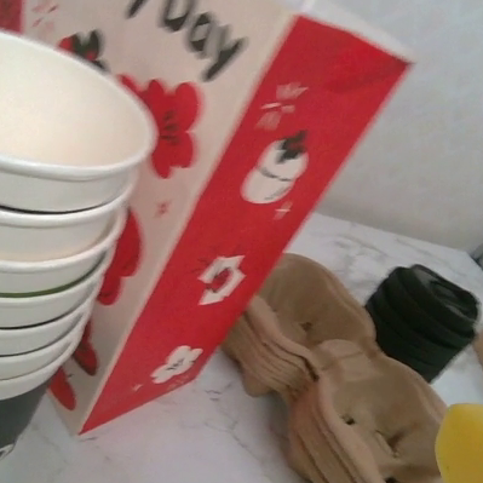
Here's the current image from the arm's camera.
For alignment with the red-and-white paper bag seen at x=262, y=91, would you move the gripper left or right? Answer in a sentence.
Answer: Relative to the end effector, the red-and-white paper bag seen at x=262, y=91 falls on the right.
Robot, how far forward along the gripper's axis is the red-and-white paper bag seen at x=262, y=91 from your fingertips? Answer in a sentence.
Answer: Counting only the direction the gripper points, the red-and-white paper bag seen at x=262, y=91 is ahead of the jaw tips by 11.1 cm.
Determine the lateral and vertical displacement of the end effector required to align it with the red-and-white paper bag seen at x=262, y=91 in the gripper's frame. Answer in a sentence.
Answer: The sideways and vertical offset from the gripper's axis to the red-and-white paper bag seen at x=262, y=91 is 2.0 cm right and 4.7 cm up.
